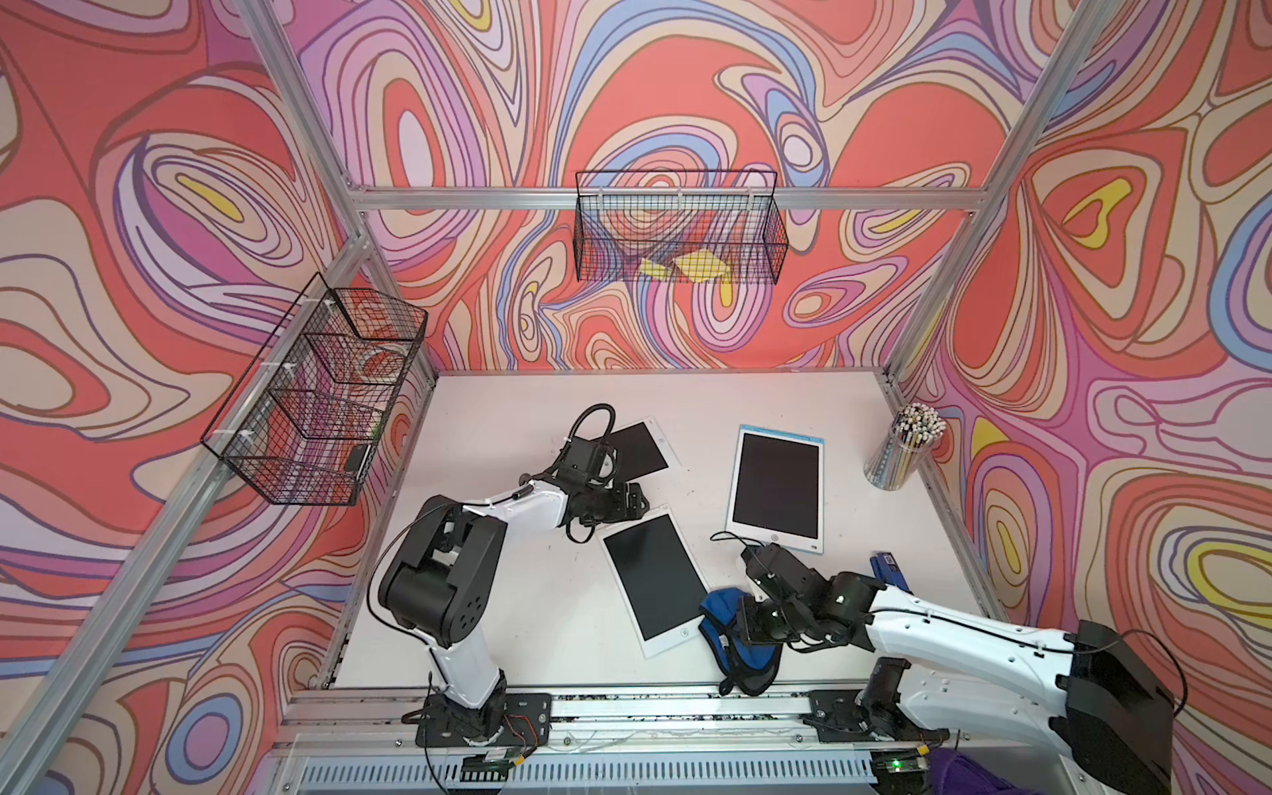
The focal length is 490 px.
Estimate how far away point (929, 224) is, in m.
0.978
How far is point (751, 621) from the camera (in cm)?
71.6
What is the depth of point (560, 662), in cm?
84.8
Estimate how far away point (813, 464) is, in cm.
105.5
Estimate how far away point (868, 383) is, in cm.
122.5
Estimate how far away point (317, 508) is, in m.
0.839
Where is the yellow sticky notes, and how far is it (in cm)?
(697, 264), 92.7 cm
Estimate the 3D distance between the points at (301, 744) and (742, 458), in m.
0.906
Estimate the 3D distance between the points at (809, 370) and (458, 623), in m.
1.057
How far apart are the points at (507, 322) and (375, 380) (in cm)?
38.9
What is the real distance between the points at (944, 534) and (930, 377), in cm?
37.5
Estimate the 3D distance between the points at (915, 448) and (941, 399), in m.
0.265
